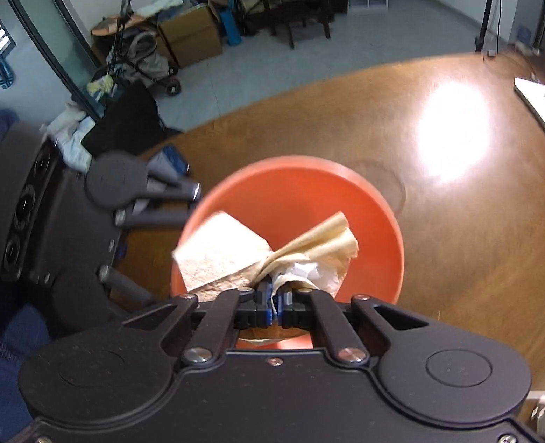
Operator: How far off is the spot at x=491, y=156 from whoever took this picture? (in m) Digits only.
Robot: 0.283
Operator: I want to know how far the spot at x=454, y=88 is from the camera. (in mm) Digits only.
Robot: 372
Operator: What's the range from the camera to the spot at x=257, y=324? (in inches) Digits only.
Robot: 3.9
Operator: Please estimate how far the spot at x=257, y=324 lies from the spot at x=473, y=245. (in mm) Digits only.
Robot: 275
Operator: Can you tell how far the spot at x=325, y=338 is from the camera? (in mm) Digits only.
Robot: 66
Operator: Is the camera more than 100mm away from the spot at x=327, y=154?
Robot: Yes
